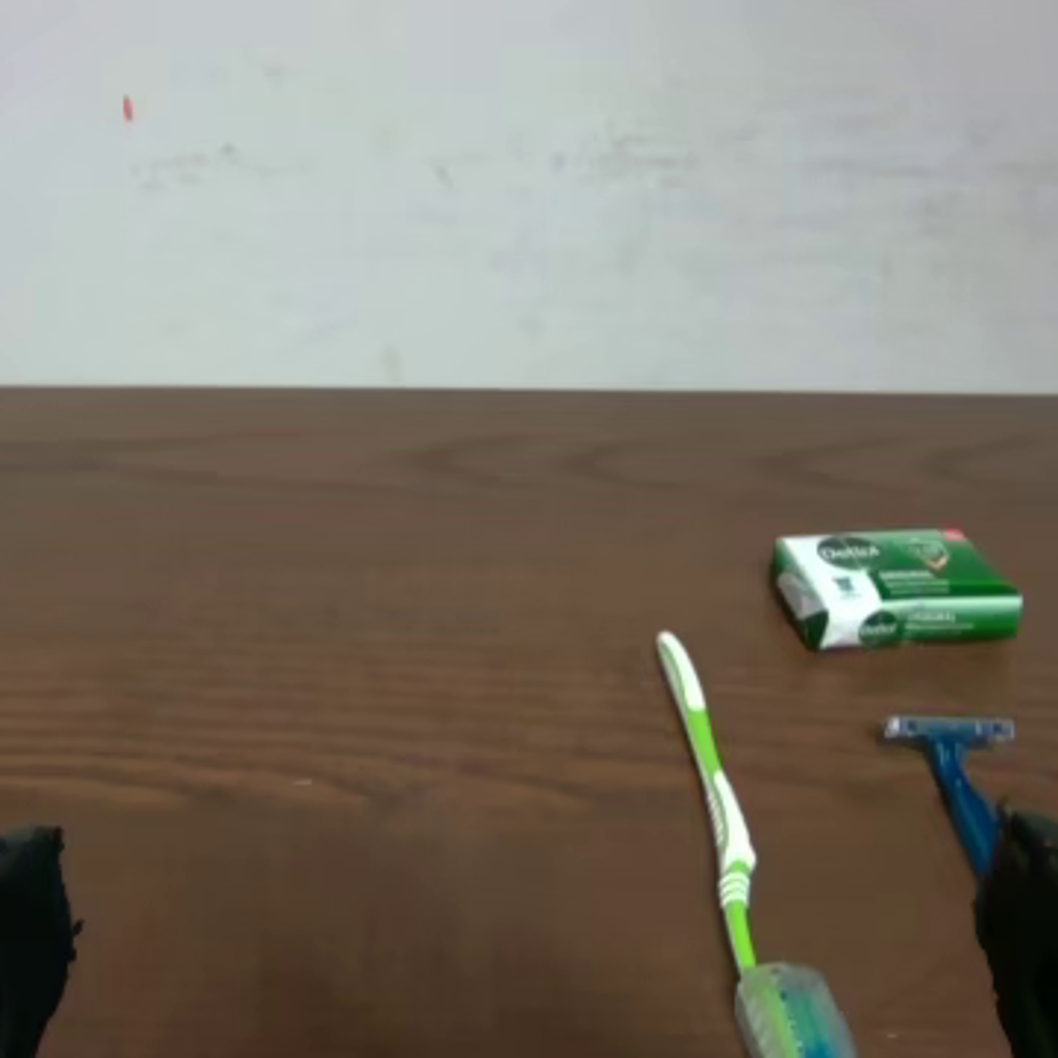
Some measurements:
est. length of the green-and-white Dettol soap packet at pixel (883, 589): 91 mm
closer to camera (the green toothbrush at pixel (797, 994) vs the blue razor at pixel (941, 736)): the green toothbrush
